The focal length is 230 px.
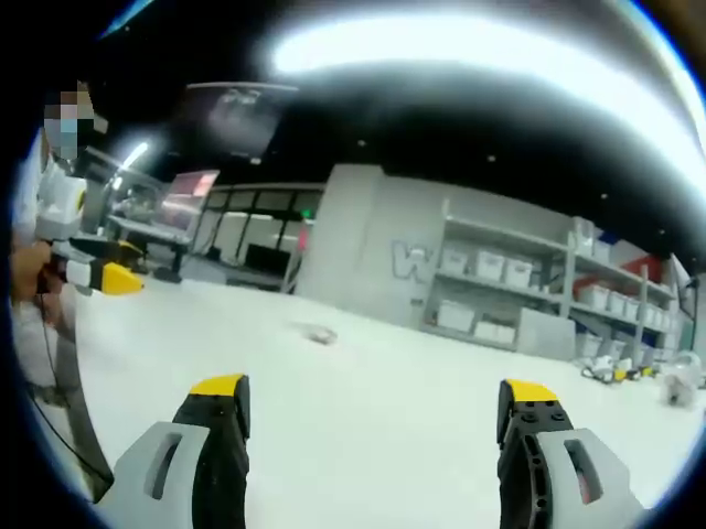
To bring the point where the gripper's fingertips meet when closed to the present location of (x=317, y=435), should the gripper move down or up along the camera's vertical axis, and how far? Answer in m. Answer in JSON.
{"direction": "down", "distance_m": 0.079}

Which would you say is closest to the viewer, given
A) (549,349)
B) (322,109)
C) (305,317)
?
(305,317)

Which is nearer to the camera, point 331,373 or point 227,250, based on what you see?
point 331,373

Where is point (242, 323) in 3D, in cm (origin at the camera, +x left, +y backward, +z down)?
(25.2, -41.8, 10.1)

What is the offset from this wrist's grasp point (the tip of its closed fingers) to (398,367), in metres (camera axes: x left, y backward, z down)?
(-0.052, -0.303, 0.130)

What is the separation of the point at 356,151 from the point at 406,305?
219.2 cm

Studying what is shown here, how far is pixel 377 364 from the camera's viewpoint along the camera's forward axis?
419 mm

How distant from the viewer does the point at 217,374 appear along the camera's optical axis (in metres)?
0.195

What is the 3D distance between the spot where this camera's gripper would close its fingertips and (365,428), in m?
0.111

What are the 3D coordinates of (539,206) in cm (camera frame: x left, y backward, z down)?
(-244.3, -253.1, -94.4)

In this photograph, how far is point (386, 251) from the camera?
9.745ft

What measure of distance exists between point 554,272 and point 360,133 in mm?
3116

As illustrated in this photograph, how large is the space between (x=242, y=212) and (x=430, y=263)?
12.295 ft

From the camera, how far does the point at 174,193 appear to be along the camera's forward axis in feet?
2.094

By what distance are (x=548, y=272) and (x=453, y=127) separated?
216.8 cm

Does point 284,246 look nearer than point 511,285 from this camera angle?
No

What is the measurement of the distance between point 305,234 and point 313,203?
106.7 cm

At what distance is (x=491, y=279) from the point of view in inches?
79.94

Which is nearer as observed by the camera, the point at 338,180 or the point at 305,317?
the point at 305,317

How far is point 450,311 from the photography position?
2.346 metres

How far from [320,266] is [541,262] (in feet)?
9.666

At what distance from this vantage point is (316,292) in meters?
2.987

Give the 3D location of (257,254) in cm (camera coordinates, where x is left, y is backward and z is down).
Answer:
(168.6, -333.5, -30.2)

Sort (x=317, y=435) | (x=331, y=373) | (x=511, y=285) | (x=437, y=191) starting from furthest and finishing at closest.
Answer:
(x=437, y=191) > (x=511, y=285) > (x=331, y=373) > (x=317, y=435)

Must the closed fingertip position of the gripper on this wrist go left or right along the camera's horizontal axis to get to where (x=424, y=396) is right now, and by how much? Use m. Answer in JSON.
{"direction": "right", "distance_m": 0.072}

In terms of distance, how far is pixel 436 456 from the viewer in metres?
0.151

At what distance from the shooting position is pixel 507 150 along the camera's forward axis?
6.632ft
